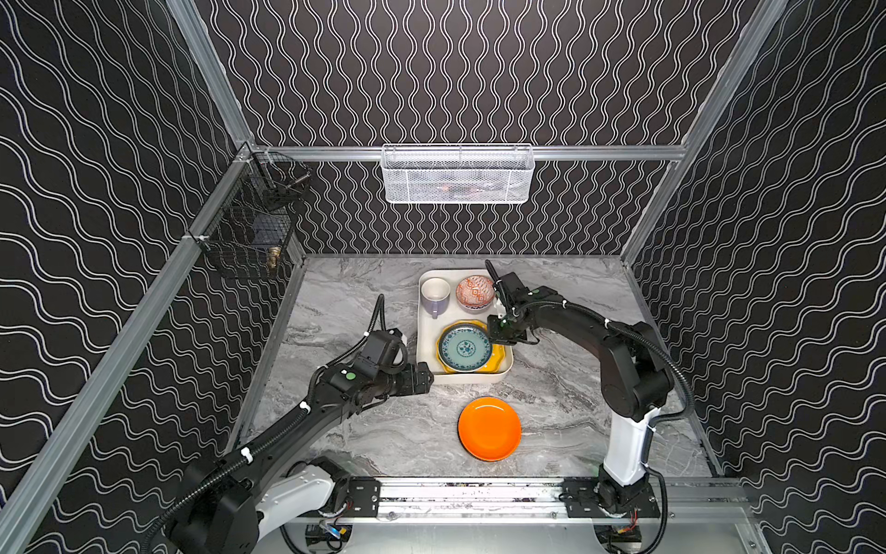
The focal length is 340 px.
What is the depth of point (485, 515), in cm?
74.6
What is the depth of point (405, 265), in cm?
119.8
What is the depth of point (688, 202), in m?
0.95
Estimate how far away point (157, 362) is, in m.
0.65
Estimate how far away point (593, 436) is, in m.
0.85
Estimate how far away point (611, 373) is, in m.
0.52
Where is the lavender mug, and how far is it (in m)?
(435, 291), 1.071 m
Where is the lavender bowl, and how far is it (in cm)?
(471, 303), 105.7 cm
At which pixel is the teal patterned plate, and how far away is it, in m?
(465, 348), 0.970 m
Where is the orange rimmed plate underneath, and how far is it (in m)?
(489, 429), 0.850 m
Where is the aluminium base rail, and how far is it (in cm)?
(377, 501), 75.2 cm
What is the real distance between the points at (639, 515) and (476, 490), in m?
0.35
